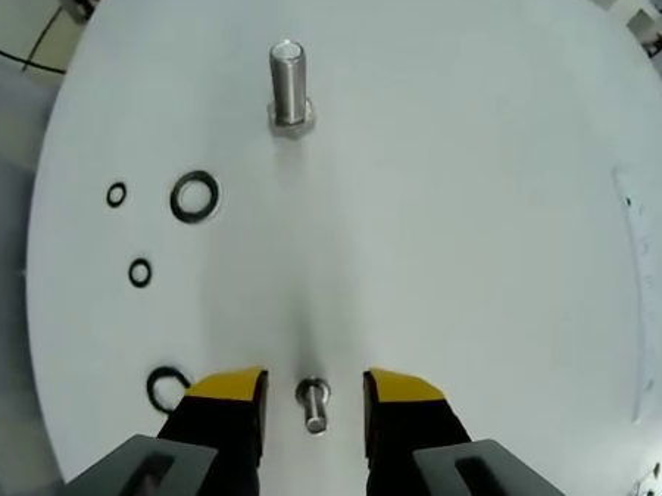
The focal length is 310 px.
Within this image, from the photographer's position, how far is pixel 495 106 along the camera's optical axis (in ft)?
0.727

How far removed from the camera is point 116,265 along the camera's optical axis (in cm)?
16.9

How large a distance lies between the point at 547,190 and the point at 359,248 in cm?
17.2

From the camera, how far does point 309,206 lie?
18.8cm

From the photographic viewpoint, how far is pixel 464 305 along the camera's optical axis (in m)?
0.186

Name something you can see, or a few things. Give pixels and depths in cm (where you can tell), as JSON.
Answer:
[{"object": "large upright bolt", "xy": [287, 87], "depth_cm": 15.4}, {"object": "small upright bolt", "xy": [315, 404]}]

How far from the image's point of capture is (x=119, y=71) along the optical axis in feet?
0.649

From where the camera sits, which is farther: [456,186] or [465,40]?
[465,40]

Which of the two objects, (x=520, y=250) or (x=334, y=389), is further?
(x=520, y=250)

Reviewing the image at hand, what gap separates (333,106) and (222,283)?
140 millimetres

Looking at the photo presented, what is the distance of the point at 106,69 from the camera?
19.7 cm

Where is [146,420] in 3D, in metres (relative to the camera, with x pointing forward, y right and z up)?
(0.152, -0.115, -0.113)

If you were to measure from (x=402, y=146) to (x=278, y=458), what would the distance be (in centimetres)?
21.7

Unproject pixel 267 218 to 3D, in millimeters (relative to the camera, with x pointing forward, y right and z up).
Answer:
(184, -38, 18)

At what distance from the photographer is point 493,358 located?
181 millimetres

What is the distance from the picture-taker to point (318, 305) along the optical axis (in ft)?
0.584

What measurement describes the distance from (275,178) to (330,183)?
0.112 ft

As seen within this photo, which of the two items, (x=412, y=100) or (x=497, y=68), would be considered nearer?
(x=412, y=100)
